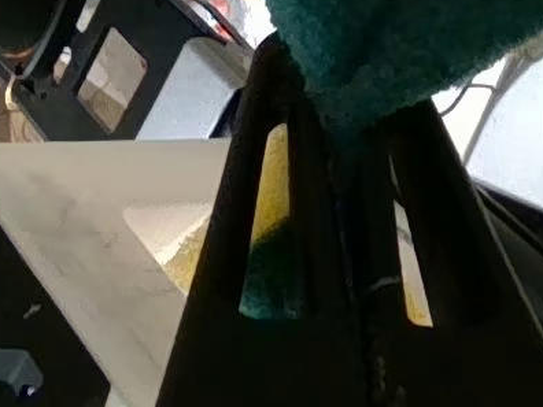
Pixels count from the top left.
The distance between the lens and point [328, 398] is 3.2 inches.
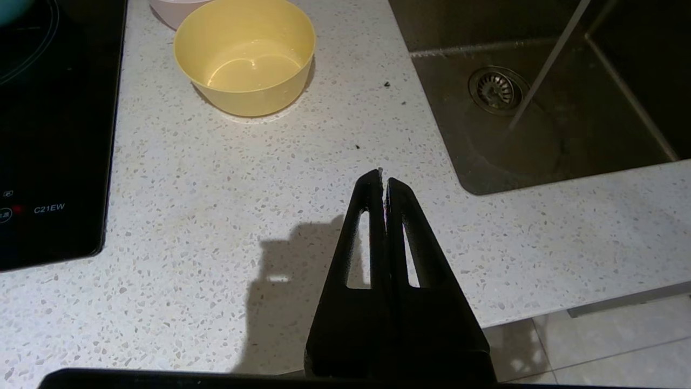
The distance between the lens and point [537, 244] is 11.1 inches.
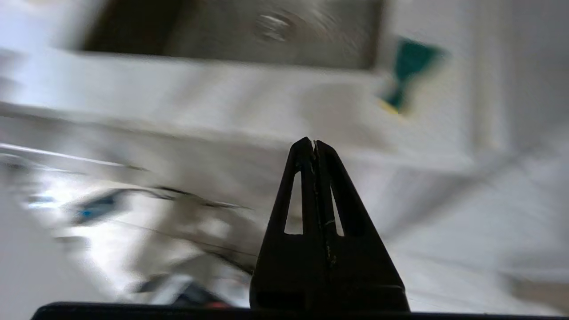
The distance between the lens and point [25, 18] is 18.4 inches.
